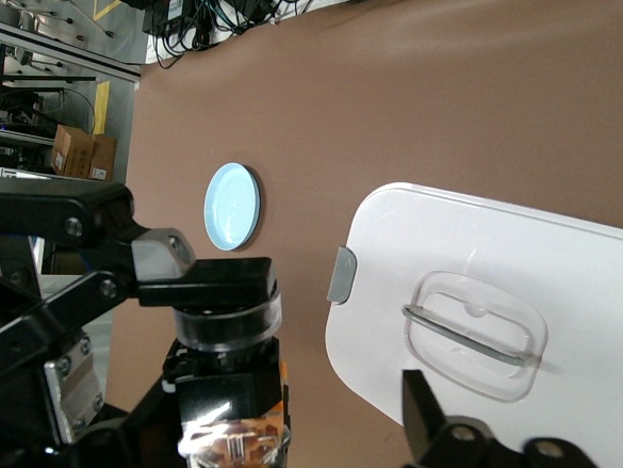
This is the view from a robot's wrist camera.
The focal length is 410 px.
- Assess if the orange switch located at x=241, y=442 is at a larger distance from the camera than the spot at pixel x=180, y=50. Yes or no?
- No
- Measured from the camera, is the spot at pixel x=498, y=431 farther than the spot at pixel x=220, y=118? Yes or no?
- No
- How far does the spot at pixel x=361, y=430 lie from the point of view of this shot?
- Around 63.3 cm
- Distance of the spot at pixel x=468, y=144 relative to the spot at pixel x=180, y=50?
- Around 88.2 cm
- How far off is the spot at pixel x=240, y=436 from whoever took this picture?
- Around 14.3 cm
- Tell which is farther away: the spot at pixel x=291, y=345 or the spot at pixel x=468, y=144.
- The spot at pixel x=291, y=345
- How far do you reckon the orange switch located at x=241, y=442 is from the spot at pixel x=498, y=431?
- Around 29.1 cm
